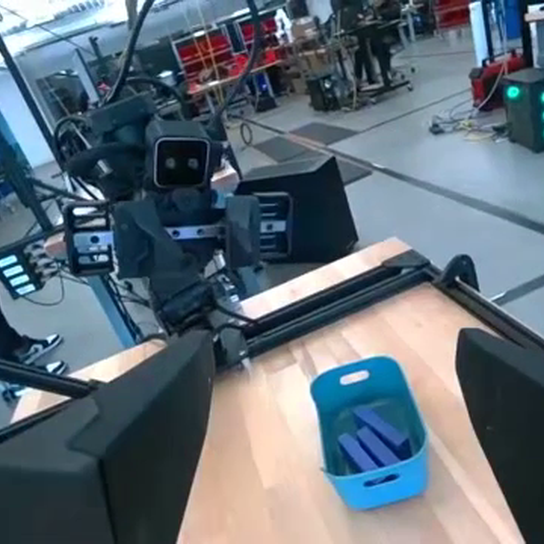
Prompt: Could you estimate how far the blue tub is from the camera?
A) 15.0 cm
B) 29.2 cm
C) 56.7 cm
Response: C

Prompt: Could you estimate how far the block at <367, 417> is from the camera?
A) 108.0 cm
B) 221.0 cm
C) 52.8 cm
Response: C

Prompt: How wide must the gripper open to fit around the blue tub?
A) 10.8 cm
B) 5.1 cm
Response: A

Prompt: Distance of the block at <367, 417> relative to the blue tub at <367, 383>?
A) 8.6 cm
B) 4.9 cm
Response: B

